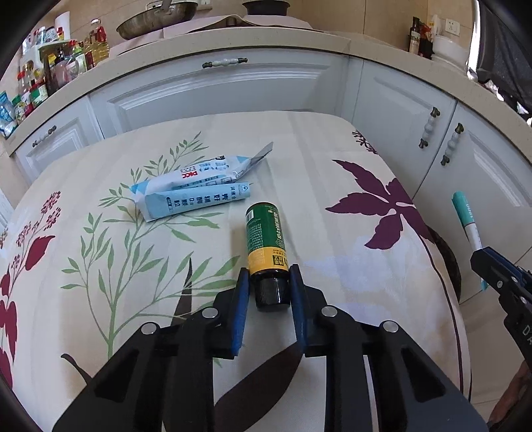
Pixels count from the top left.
- the teal tube located at 161,204 span across: 1.7 centimetres
- distance from camera to the teal tube located at 161,204: 14.8 centimetres
